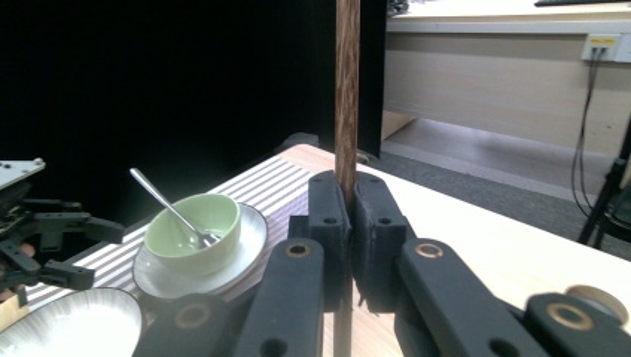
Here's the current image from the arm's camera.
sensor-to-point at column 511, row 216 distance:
1.4m
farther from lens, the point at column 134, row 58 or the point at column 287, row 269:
The point at column 134, row 58
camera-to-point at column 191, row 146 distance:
1.5m
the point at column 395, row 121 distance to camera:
2.1m
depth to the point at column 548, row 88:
1.2m
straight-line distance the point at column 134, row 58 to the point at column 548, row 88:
1.6m
